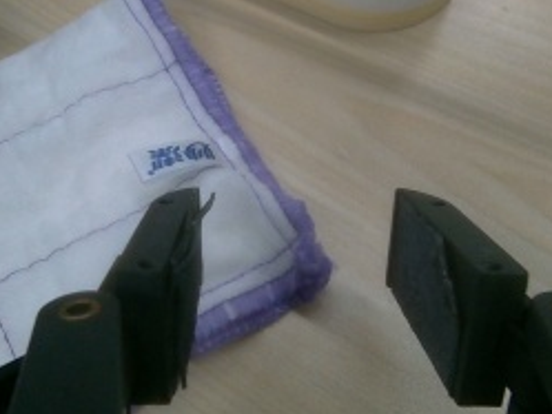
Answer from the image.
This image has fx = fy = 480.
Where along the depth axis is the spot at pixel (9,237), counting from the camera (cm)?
15.2 cm
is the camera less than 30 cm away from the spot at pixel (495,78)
Yes
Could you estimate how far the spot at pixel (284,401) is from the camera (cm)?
12.9 cm
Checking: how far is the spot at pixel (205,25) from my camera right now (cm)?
18.4 cm
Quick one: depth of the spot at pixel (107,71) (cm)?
16.5 cm
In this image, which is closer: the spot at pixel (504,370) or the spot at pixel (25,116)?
The spot at pixel (504,370)
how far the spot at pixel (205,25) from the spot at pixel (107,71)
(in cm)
4.3 cm
